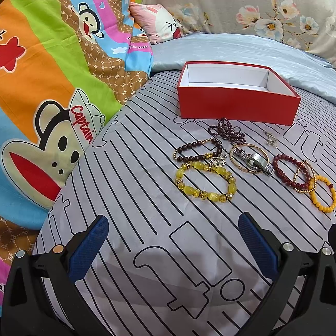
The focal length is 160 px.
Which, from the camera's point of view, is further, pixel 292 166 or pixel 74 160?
pixel 74 160

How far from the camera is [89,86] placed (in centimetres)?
27.9

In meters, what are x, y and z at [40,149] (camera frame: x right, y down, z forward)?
(-0.200, -0.028, 0.189)

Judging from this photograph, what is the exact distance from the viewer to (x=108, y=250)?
161mm

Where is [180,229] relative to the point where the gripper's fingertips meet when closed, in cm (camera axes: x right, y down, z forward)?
(1.1, 3.3, 3.8)

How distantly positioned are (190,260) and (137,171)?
14.1 cm

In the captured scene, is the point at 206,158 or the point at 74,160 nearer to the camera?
the point at 206,158

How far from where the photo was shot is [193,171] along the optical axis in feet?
0.705

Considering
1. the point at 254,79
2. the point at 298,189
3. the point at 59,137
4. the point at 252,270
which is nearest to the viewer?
the point at 252,270

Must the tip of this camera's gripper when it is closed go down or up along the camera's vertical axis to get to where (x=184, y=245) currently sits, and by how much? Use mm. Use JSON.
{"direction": "down", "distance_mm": 48}

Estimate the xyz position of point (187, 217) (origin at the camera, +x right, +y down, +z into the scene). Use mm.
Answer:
(22, 57, 175)

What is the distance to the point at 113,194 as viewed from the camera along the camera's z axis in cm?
20.9

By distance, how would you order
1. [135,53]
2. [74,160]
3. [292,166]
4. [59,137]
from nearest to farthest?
1. [292,166]
2. [59,137]
3. [74,160]
4. [135,53]

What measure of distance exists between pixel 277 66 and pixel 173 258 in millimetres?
634

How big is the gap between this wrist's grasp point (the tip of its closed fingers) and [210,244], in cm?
6.6

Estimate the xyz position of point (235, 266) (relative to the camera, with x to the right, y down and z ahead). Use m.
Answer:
(0.070, 0.101, 0.131)

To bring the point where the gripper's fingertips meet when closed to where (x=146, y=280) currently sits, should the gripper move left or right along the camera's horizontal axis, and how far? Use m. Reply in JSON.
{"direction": "left", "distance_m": 0.026}

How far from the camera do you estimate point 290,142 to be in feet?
0.704

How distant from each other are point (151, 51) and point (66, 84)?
0.432 meters

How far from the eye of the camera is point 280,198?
16.6cm

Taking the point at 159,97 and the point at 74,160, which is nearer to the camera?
the point at 74,160

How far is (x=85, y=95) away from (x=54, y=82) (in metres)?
0.075

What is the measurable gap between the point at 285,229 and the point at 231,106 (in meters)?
0.208

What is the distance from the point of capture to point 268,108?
225 millimetres

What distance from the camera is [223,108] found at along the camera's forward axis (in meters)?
0.250

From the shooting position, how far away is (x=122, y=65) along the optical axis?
16.65 inches

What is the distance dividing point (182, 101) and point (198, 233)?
0.688 feet
